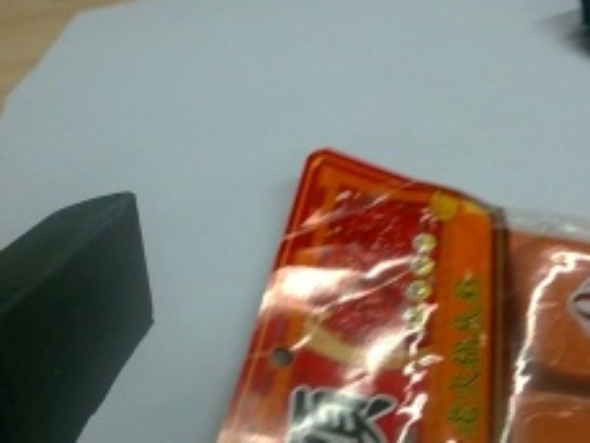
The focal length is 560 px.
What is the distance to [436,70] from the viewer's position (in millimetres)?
308

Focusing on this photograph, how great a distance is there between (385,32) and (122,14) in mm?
155

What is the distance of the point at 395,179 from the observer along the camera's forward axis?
0.238 metres

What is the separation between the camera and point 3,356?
61 millimetres

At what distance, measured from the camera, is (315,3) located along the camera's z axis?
354 millimetres

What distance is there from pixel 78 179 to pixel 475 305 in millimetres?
177

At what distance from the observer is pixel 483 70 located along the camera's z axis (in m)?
0.308

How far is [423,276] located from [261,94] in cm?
14.0

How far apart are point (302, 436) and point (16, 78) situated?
26.3 cm

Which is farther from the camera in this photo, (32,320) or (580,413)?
(580,413)

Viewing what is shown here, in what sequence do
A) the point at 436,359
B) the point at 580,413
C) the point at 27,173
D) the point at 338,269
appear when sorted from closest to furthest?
the point at 580,413 < the point at 436,359 < the point at 338,269 < the point at 27,173

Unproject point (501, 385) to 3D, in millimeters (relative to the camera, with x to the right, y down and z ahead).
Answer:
(67, 53, 172)

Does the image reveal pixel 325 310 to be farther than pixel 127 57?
No

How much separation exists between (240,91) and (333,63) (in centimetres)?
5.5

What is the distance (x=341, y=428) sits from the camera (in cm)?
17.1

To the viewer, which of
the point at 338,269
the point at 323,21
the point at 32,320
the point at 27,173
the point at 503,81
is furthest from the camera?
the point at 323,21

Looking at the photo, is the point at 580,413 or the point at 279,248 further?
the point at 279,248

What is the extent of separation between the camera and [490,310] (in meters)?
0.190

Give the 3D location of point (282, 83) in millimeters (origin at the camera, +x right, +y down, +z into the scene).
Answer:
(-6, -73, 301)

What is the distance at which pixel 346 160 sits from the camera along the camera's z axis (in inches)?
9.32

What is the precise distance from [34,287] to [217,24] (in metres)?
0.298

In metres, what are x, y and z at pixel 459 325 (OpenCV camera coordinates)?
(0.058, 0.036, 0.189)

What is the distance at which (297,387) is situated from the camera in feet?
0.596
